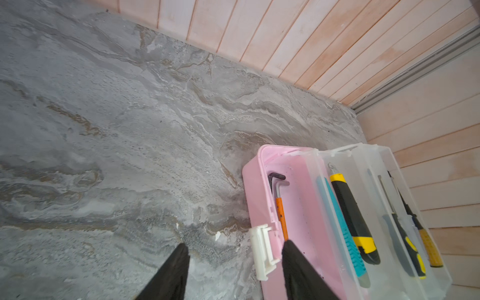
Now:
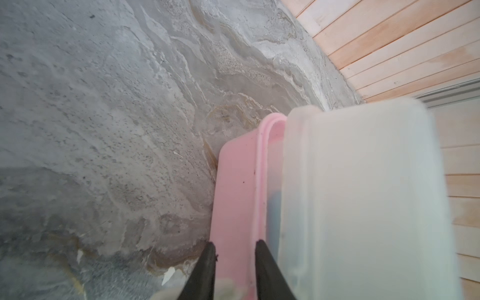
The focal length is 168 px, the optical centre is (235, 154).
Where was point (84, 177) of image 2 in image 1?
[172, 190]
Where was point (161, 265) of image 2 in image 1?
[213, 230]
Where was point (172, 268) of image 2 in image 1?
[219, 232]
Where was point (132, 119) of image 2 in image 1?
[185, 160]
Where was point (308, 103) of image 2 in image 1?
[284, 122]
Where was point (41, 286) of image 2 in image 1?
[166, 238]
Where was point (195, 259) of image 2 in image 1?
[230, 227]
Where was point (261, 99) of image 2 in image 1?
[249, 130]
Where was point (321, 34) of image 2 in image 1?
[284, 72]
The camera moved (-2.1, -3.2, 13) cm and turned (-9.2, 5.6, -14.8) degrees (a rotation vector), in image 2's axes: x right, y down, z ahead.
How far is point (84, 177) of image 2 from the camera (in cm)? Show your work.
Same point in image 1: (172, 190)
Lens distortion: small
With the camera's turn undone = (172, 190) rotated by (9.2, -5.6, 14.8) degrees = (150, 144)
Shift in x = 150 - 84 = 66 px
Pixels from centre = 150 - 235 = -85 px
Depth = (focal length * move right - pixels from centre * move ahead) / shift = (168 * (-2.1) - (-85) * 13) / 66 = (-352.8 - (-1105)) / 66 = 752.2 / 66 = 11.4 cm
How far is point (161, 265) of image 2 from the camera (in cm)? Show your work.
Same point in image 1: (213, 230)
Lens distortion: small, but non-square pixels can throw off triangulation
Depth by eye ~ 13.5 cm
